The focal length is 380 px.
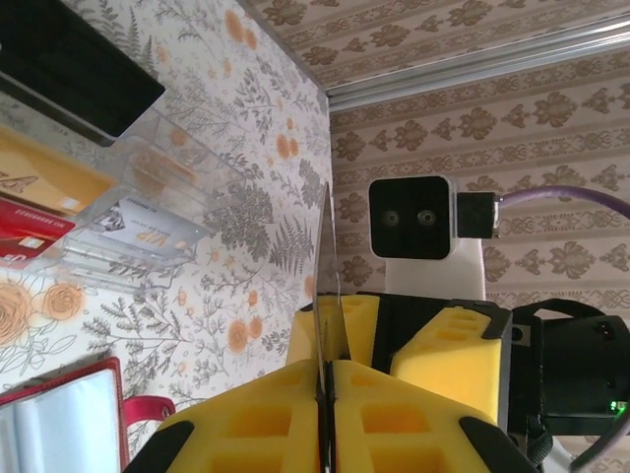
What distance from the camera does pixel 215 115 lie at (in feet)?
1.503

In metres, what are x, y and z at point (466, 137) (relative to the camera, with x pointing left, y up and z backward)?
(-0.300, 0.202, -0.775)

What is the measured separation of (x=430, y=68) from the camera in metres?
0.787

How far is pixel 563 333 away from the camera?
21.2cm

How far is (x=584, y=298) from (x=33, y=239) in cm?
77.4

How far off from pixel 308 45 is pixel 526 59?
1.368ft

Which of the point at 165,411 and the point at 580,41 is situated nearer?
the point at 165,411

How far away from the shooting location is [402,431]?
6.9 cm

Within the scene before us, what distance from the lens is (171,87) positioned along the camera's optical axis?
0.395m

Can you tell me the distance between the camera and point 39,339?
0.851ft

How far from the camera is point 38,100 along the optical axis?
189mm

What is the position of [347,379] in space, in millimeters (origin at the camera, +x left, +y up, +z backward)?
(-6, -29, -78)

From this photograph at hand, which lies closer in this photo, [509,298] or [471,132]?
[509,298]

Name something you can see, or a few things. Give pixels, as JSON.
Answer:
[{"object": "card", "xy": [325, 266]}]

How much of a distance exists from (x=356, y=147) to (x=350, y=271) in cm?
28.0

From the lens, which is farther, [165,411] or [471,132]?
[471,132]

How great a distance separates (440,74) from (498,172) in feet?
0.778

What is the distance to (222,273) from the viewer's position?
0.448 meters
